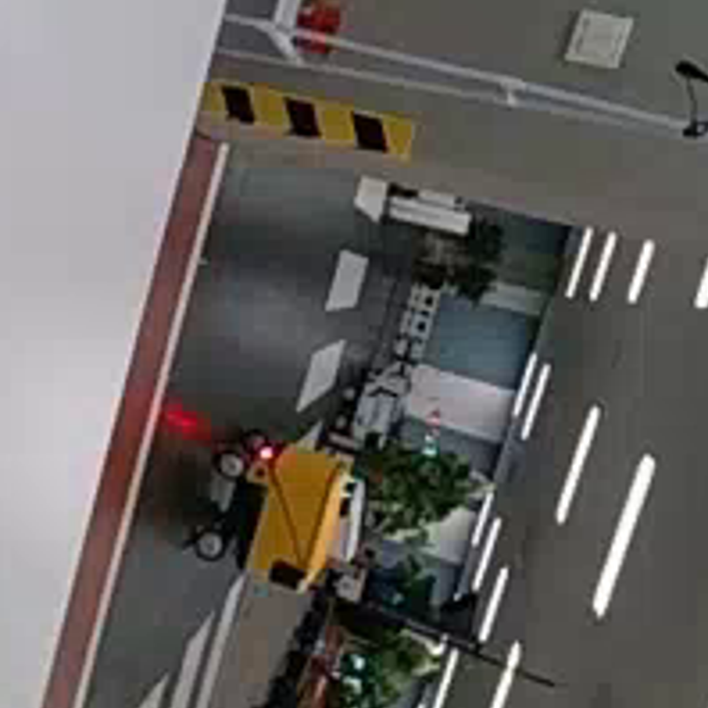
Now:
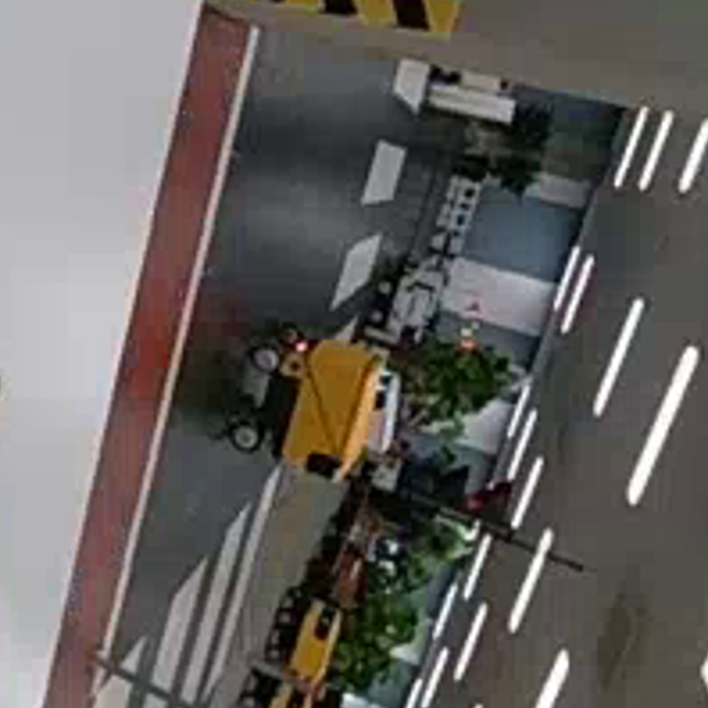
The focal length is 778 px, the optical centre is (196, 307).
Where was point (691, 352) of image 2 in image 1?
[649, 460]
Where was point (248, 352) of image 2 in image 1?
[213, 458]
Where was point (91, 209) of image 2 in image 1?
[81, 332]
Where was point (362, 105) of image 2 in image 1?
[325, 216]
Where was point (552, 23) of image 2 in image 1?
[501, 151]
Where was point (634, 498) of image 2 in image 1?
[600, 610]
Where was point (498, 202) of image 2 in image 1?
[456, 309]
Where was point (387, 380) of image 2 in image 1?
[352, 487]
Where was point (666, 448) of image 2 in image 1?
[629, 558]
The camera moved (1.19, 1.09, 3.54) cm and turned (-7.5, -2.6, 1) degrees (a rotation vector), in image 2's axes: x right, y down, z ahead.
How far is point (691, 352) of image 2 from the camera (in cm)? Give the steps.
Same point in image 1: (649, 460)
Lens distortion: small
Without the rotation = (649, 460) rotated by (7.5, 2.6, -1) degrees = (691, 351)
Parallax in y = 351 - 352 = -1 px, too small to triangulate
Estimated depth ~ 572.5 cm
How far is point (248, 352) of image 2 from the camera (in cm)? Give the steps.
Same point in image 1: (213, 458)
Lens distortion: small
Without the rotation = (213, 458) rotated by (7.5, 2.6, -1) degrees = (250, 354)
Parallax in x = 250 - 248 = 2 px, too small to triangulate
Estimated depth ~ 458.5 cm
